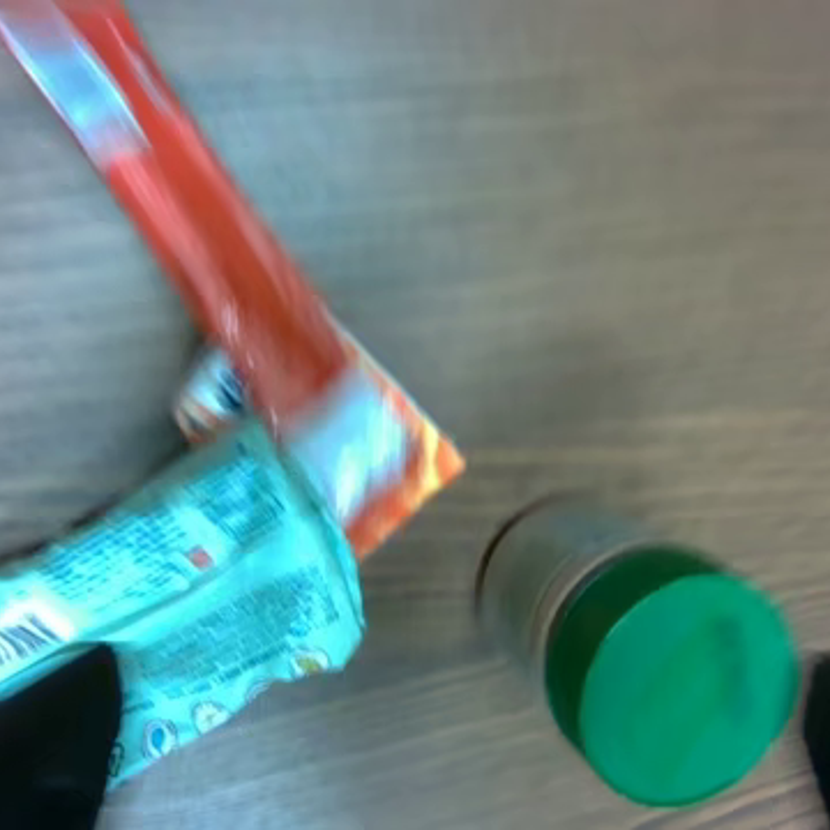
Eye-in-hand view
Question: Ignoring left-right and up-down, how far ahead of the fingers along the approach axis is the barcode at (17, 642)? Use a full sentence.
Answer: Measured along the approach axis, the fingertips are short of the barcode at (17, 642) by 0.084 meters.

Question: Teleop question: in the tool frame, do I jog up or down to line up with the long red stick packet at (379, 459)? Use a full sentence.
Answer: To aim directly at the long red stick packet at (379, 459), the end effector must shift, in its own frame, down.

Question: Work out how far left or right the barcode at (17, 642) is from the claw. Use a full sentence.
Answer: To line the gripper up with the barcode at (17, 642), it needs to move 0.122 meters to the left.

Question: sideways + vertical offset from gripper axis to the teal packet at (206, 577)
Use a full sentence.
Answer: The alignment correction needed for the teal packet at (206, 577) in the gripper's own frame is 0.071 meters to the left and 0.053 meters down.

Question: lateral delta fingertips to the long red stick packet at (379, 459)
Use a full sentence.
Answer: To be in line with the long red stick packet at (379, 459), the fingertips should slide 0.027 meters to the left.

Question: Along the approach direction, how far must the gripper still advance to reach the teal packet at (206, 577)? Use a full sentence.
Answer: Moving straight along its axis, the tool tip reaches the level of the teal packet at (206, 577) after 0.092 meters.

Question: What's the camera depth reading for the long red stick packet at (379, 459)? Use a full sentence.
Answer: Measured from the camera, the long red stick packet at (379, 459) is 0.223 meters away.

